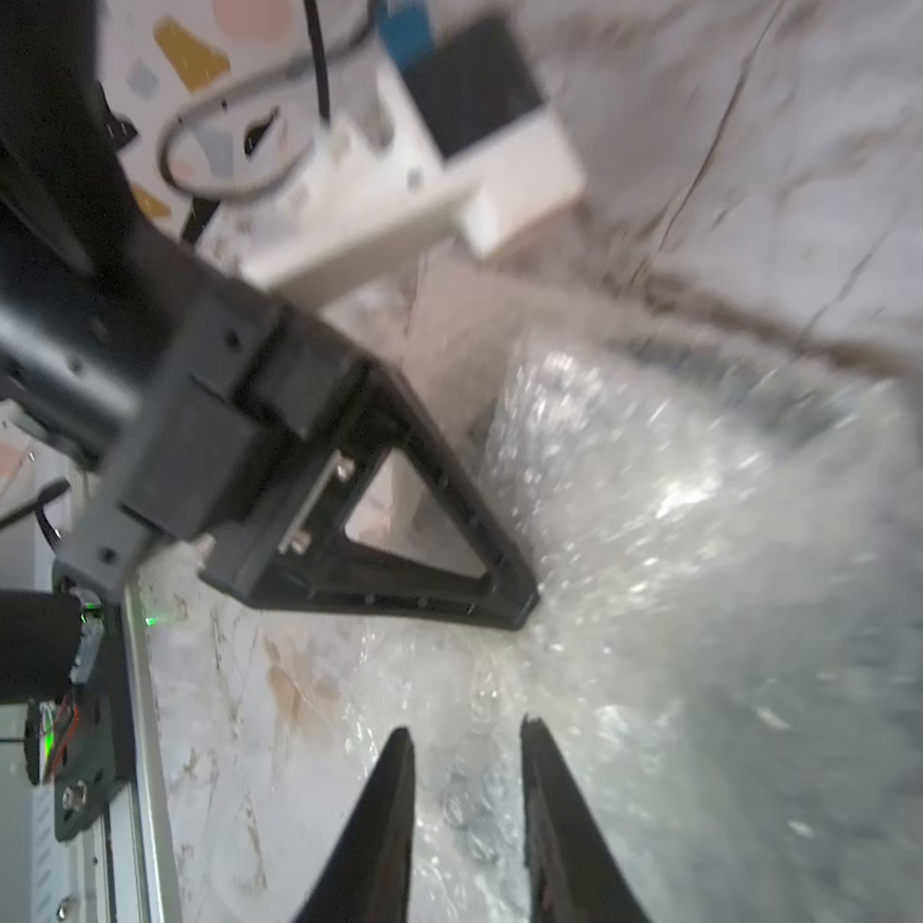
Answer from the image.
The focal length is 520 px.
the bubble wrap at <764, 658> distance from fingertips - 3 inches
